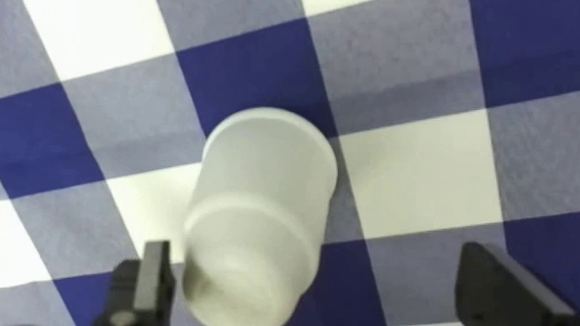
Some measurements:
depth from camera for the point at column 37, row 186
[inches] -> Roughly 9.3 inches.
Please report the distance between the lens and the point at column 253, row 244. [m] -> 0.154 metres.
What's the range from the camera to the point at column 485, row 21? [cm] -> Close to 19.0 centimetres.
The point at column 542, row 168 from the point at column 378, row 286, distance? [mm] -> Approximately 69 millimetres.
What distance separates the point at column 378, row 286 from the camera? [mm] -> 235 millimetres, roughly.
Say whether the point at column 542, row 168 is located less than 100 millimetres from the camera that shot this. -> No.
